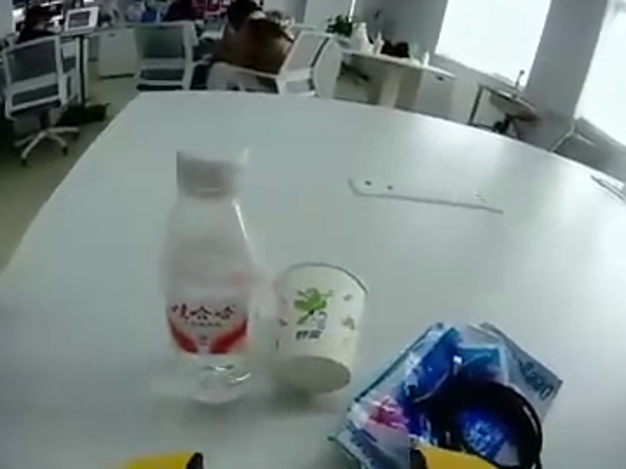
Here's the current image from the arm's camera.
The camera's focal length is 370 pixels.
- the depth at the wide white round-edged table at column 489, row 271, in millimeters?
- about 431 millimeters
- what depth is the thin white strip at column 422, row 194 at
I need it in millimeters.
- about 578 millimeters
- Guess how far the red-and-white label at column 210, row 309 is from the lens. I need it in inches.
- about 6.8 inches
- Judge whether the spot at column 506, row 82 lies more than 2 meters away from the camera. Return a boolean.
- true
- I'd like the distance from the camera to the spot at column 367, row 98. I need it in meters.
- about 4.334 meters
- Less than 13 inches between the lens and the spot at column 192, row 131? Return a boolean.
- false
